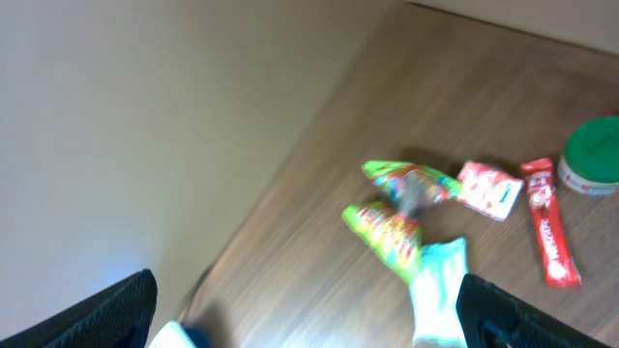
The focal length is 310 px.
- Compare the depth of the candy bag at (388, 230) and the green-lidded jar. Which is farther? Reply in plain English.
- The farther one is the candy bag.
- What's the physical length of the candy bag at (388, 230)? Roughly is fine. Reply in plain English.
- I'd put the candy bag at (388, 230) at 116 millimetres.
